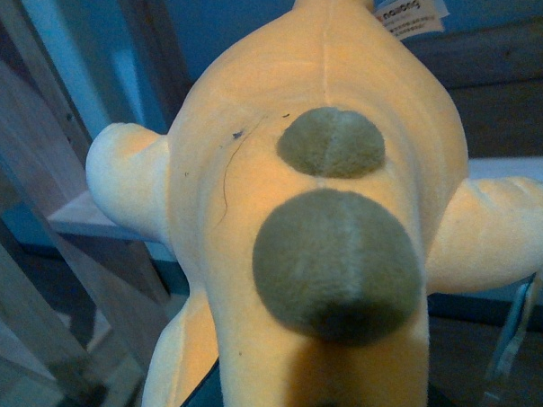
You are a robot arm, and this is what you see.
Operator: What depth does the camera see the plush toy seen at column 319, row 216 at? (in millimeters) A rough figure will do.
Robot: 59
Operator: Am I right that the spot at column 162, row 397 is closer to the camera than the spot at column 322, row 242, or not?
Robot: No.
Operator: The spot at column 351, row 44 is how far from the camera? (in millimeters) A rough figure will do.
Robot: 115
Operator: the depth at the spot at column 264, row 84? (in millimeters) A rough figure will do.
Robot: 102
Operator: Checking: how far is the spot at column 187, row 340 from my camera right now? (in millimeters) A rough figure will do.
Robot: 106
